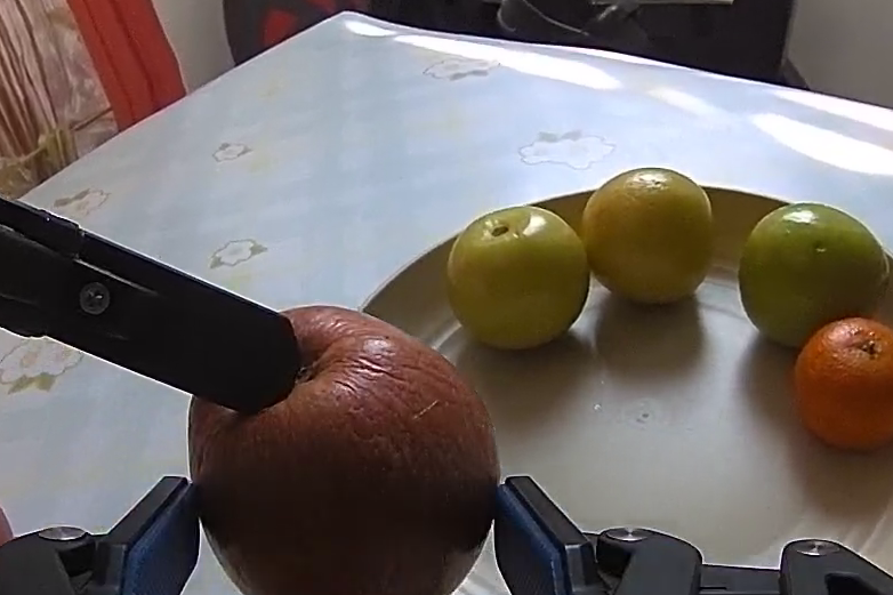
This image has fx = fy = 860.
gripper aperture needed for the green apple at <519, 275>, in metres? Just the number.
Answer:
0.048
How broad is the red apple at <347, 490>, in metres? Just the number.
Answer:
0.051
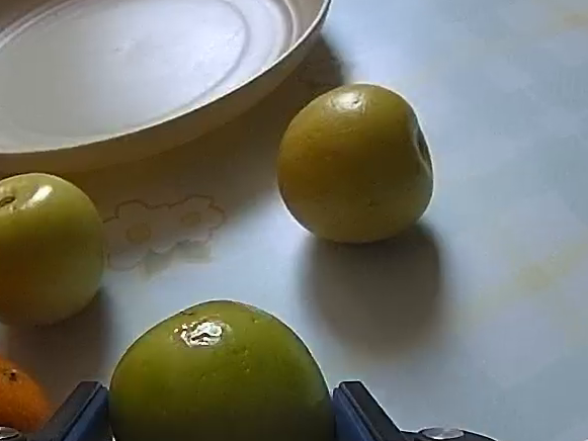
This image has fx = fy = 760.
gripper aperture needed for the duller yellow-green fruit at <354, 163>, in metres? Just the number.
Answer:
0.045
